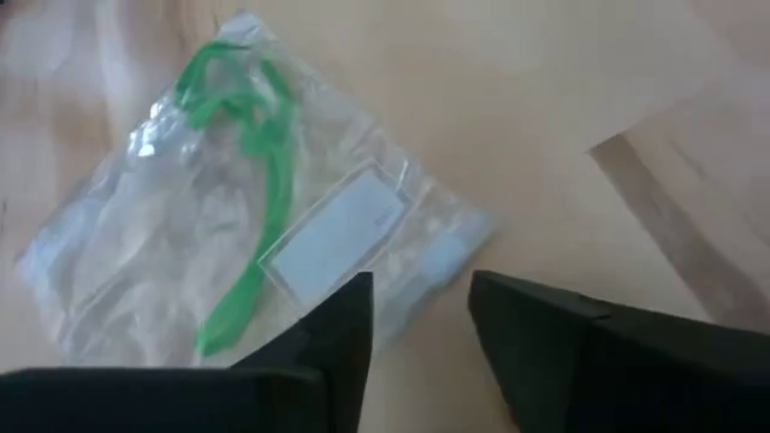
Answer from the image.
**distance camera the white label near column 338, row 238
In inches, please.**
5.1

**Could you tell me how long the white label near column 338, row 238 is in the real world, in inches?**
1.9

